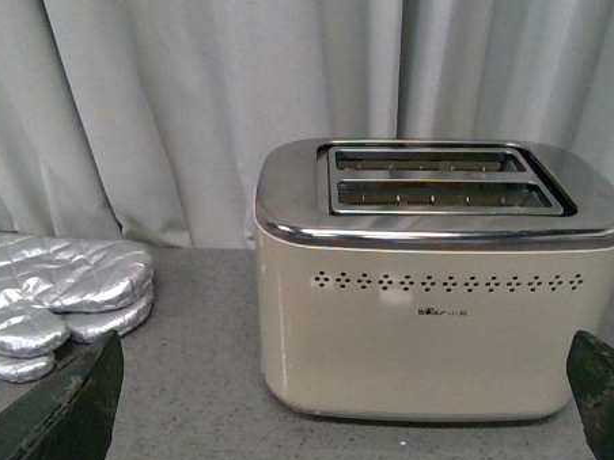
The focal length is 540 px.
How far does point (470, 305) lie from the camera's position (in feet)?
1.146

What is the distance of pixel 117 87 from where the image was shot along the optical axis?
0.517 meters

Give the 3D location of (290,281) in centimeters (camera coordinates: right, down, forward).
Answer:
(-1.1, 3.3, 35.0)

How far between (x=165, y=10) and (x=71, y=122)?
0.486ft

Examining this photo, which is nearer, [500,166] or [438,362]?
[438,362]

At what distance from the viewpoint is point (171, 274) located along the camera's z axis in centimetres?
58.9

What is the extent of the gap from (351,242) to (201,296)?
0.274m

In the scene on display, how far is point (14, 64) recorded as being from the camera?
50.7 centimetres

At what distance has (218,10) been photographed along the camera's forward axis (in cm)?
48.9

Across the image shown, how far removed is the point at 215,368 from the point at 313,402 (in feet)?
0.351

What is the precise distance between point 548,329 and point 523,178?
0.106 metres

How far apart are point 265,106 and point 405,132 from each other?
154 mm

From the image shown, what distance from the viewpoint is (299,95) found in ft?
1.729

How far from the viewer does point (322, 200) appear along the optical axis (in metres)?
0.357

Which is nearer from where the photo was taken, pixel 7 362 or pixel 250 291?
pixel 7 362

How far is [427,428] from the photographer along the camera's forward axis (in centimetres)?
42.2

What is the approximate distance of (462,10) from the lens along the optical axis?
1.668 feet

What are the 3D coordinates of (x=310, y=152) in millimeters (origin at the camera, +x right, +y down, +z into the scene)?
(2, -60, 420)

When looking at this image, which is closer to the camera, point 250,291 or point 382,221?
point 382,221

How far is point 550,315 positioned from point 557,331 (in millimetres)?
17

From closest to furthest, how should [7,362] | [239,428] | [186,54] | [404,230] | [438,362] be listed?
[404,230] → [438,362] → [239,428] → [7,362] → [186,54]

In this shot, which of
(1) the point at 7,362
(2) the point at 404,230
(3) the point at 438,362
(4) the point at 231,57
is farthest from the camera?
(4) the point at 231,57

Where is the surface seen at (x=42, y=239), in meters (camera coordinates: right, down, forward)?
(-0.286, 0.010, 0.574)
